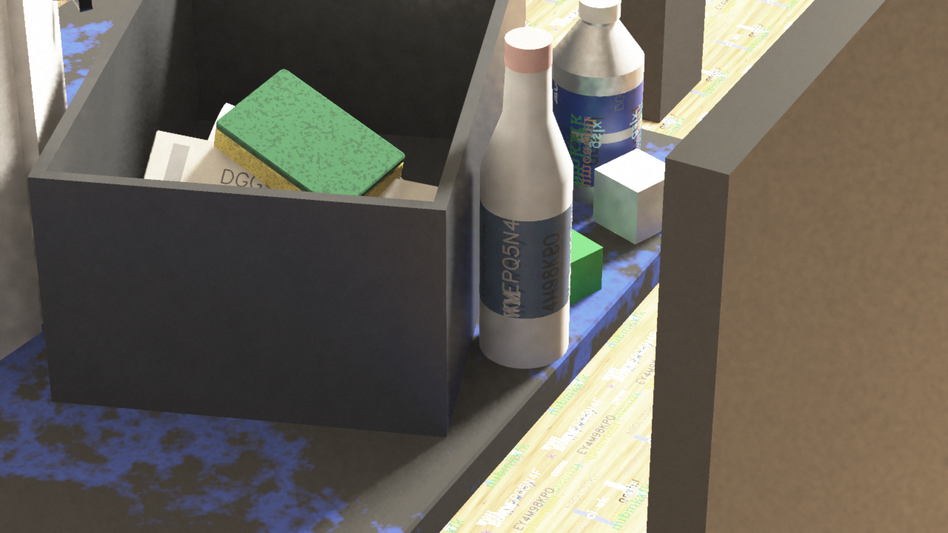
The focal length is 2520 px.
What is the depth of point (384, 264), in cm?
154.6
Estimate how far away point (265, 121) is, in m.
1.659
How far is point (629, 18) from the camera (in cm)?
354.4
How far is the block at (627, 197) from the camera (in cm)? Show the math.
Real size ≈ 6.5 cm
Endpoints: (626, 239), (630, 151)
Apparent size = √((630 − 626)² + (239 − 151)²) = 88 px
Distance from the camera = focal length × real size / apparent size = 2520 × 6.5 / 88 = 186.1 cm
